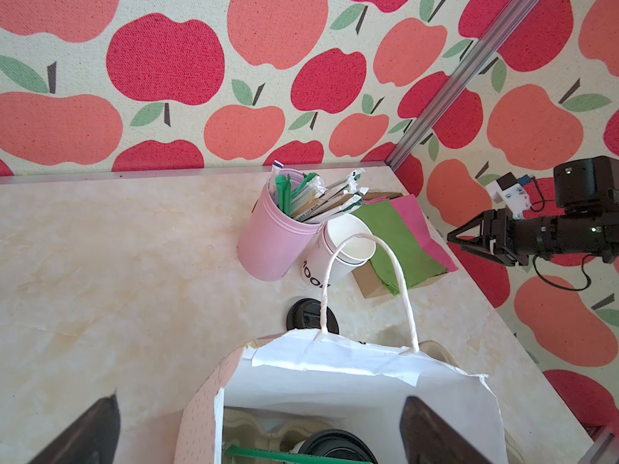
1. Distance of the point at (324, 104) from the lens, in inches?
28.0 inches
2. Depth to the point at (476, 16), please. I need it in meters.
0.747 meters
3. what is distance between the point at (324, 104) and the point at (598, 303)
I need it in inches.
26.5 inches
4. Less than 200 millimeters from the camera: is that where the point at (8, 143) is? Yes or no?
No
